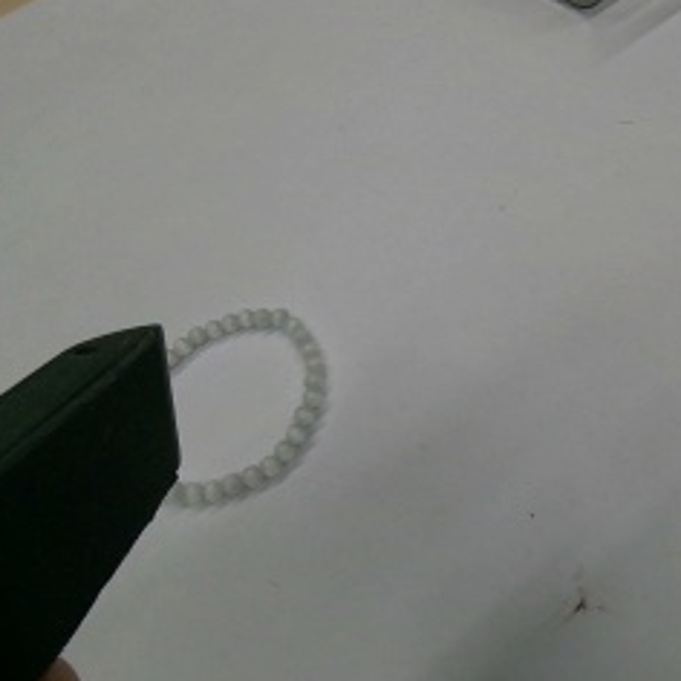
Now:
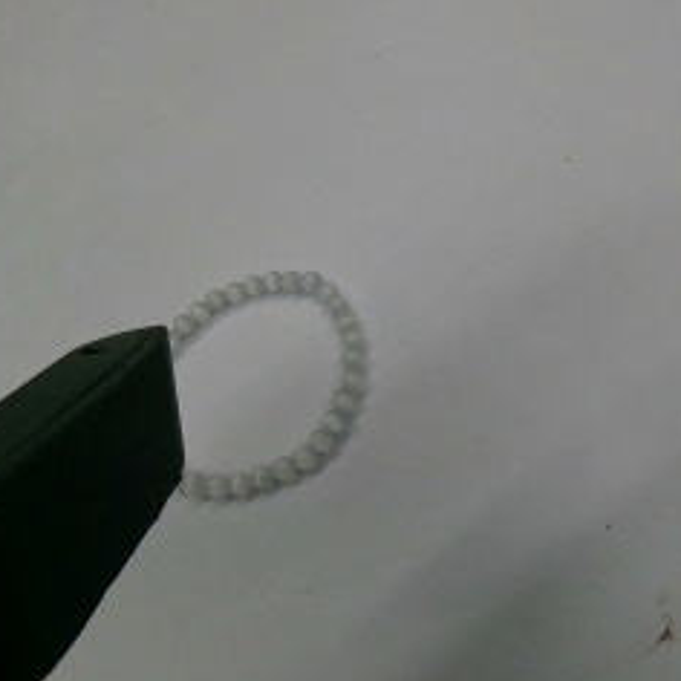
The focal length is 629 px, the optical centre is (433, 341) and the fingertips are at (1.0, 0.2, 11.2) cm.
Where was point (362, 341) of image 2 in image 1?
[323, 366]
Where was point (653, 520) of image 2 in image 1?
[577, 511]
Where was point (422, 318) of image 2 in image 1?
[376, 345]
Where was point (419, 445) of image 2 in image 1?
[371, 452]
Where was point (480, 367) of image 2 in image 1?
[425, 385]
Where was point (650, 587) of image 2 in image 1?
[567, 565]
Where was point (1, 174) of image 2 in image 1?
[10, 237]
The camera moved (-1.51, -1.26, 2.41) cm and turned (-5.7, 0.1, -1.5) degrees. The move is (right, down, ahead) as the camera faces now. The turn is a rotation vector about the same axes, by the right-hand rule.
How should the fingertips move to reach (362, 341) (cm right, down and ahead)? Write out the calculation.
Match in image 1: (323, 366)
Lens distortion: small
With the camera's turn undone = (323, 366) rotated by (5.7, -0.1, 1.5) degrees = (322, 300)
Disparity in y = 300 - 341 = -41 px
Pixels from centre = 300 - 341 = -41 px
Depth = (focal length * move down - pixels from centre * move ahead) / disparity = (629 * (-1.26) - (-41) * 2.41) / (-41) = (-792.54 - (-98.81)) / (-41) = -693.73 / (-41) = 16.9 cm
Right of the camera = (x - centre x) * depth / focal length = (362 - 433) * 16.9 / 629 = -1.9 cm
Down from the camera = (y - centre y) * depth / focal length = (341 - 341) * 16.9 / 629 = 0.0 cm
Offset = (right, down, depth) - fingertips = (-1.9, 0.0, 16.9) - (1.0, 0.2, 11.2) = (-2.9, -0.2, 5.7) cm
Between the fingers? no
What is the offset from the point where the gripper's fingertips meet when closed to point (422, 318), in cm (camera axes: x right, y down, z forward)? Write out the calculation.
Match in image 1: (376, 345)
Lens distortion: small
With the camera's turn undone = (376, 345) rotated by (5.7, -0.1, 1.5) degrees = (375, 281)
Disparity in x = 375 - 422 = -47 px
Pixels from centre = 375 - 433 = -58 px
Depth = (focal length * move right - pixels from centre * move ahead) / disparity = (629 * (-1.51) - (-58) * 2.41) / (-47) = (-949.79 - (-139.78)) / (-47) = -810.01 / (-47) = 17.2 cm
Right of the camera = (x - centre x) * depth / focal length = (422 - 433) * 17.2 / 629 = -0.3 cm
Down from the camera = (y - centre y) * depth / focal length = (318 - 341) * 17.2 / 629 = -0.6 cm
Offset = (right, down, depth) - fingertips = (-0.3, -0.6, 17.2) - (1.0, 0.2, 11.2) = (-1.3, -0.8, 6.0) cm
Between the fingers? no
